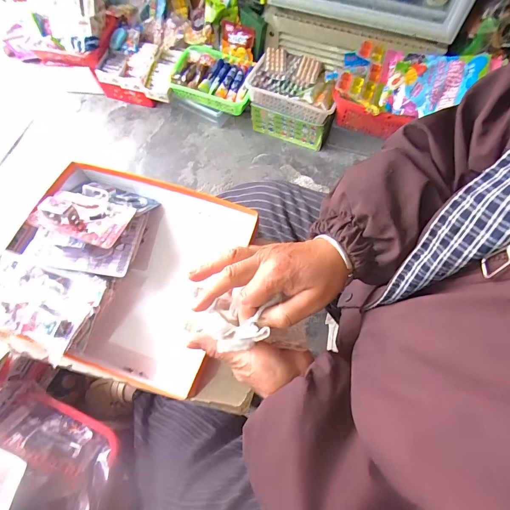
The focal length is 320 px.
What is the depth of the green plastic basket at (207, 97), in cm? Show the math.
Edge pixels: (173, 71), (249, 98)
True size ≈ 26.2 cm
Apparent size = √((249 - 173)² + (98 - 71)²) = 81 px
Depth = focal length · true size / apparent size = 320 · 26.2 / 81 = 103.5 cm
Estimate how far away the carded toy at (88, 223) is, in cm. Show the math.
Edge pixels: (40, 202), (124, 230)
True size ≈ 11.8 cm
Apparent size = √((124 - 40)² + (230 - 202)²) = 89 px
Depth = focal length · true size / apparent size = 320 · 11.8 / 89 = 42.4 cm
